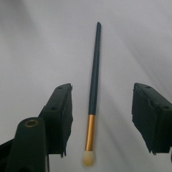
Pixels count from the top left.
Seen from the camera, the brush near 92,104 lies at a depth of 16.2 cm.
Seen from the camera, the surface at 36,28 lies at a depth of 20.4 cm.
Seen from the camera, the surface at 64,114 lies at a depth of 7.7 cm.
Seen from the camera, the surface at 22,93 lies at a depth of 18.3 cm.
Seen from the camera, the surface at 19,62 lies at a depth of 19.4 cm.
